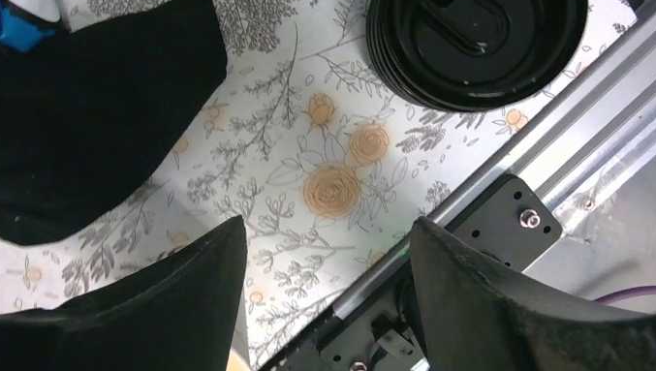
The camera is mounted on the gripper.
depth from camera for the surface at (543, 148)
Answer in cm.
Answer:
Maybe 29.9 cm.
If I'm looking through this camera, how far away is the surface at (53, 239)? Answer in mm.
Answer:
The surface at (53, 239) sits about 260 mm away.
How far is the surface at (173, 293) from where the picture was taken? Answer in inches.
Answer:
3.3 in.
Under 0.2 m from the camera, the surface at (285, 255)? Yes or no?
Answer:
No
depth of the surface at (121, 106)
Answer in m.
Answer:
Its depth is about 0.230 m.
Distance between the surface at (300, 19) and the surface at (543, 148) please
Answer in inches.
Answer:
7.6 in or so.
